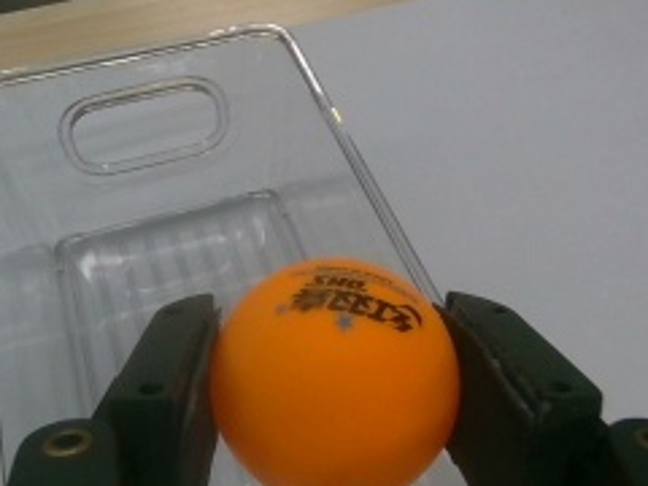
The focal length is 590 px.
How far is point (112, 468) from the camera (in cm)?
6.2
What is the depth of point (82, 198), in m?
0.243
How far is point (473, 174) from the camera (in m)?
0.252
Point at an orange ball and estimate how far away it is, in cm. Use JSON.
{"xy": [333, 371], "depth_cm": 7.6}
